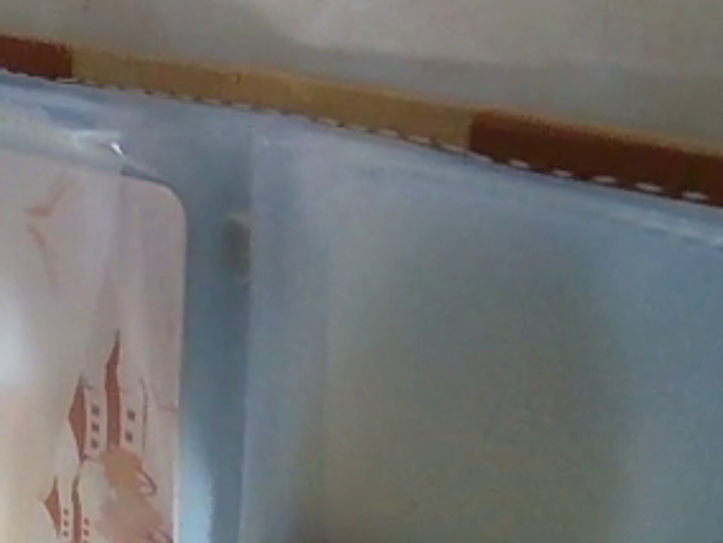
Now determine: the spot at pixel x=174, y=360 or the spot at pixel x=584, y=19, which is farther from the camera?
spot at pixel x=174, y=360

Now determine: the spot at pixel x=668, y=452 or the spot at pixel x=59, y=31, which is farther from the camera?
spot at pixel x=59, y=31

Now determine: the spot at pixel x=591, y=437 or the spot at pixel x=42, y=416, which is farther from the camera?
spot at pixel x=42, y=416

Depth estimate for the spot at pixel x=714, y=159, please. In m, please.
0.07

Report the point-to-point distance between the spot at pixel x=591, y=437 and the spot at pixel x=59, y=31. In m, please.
0.07

